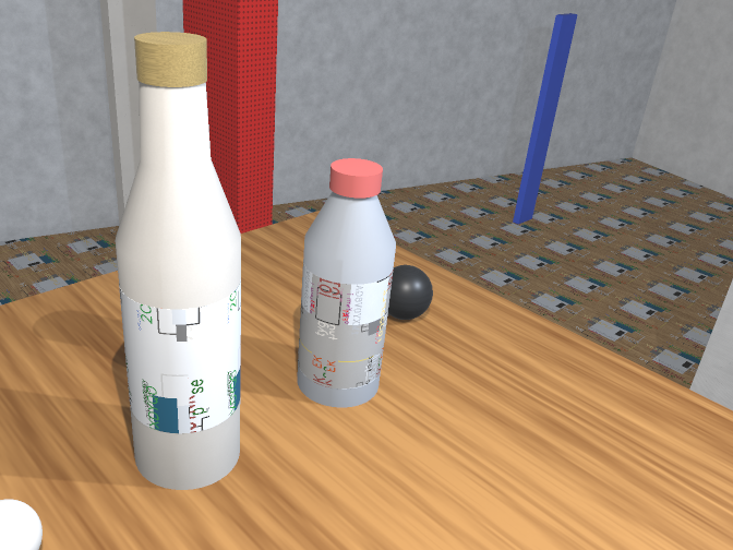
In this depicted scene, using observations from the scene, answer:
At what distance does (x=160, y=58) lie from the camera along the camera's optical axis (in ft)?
0.908

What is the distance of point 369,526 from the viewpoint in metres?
0.362

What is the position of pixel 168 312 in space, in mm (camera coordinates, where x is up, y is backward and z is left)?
(-18, -316, 92)

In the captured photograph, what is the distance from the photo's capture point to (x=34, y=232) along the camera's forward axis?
262.4 centimetres

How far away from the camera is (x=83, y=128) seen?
254.2cm

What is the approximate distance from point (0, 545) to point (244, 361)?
0.680 feet

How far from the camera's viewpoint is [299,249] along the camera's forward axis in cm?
64.1

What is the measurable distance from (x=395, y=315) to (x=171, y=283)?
252mm

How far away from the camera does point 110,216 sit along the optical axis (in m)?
2.751

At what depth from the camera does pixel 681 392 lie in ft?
1.632

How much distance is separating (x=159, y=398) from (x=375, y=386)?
160mm

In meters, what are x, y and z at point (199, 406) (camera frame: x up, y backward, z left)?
(-0.067, -0.346, 0.085)

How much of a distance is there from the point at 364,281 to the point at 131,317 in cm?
13.7

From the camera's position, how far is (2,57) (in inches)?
90.61

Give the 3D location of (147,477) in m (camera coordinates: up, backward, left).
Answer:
(-0.111, -0.372, 0.120)

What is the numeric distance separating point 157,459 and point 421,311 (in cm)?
24.0

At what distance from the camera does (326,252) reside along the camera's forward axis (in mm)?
397

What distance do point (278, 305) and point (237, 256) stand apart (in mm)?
222
